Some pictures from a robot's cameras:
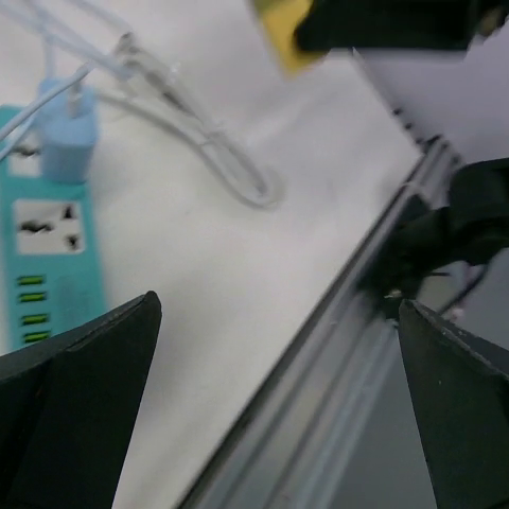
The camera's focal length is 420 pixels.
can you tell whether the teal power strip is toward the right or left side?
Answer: left
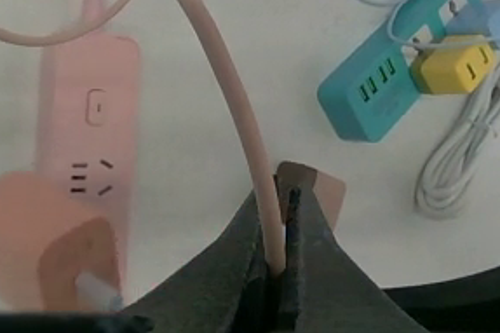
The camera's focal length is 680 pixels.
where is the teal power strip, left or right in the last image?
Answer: right
